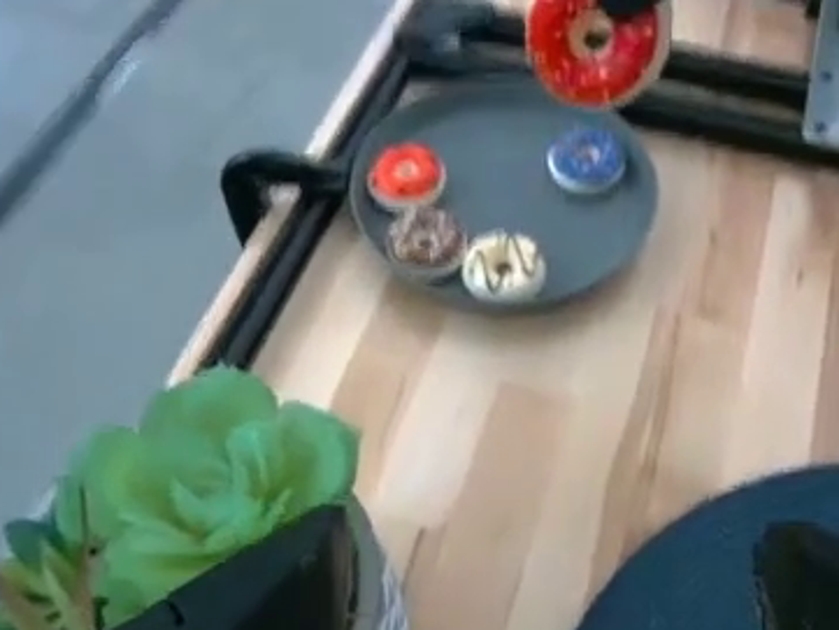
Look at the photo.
**Question:** Pick the farther one: the small red-frosted donut seen at (596, 56) or the blue donut seen at (586, 152). Return JSON.
**Answer:** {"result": "blue donut"}

**Question:** Let me know the depth of the grey plate. Answer in centimeters. Return JSON.
**Answer:** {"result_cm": 52.5}

**Question:** Does the blue donut seen at (586, 152) stretch wider than 3 cm? Return JSON.
**Answer:** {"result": true}

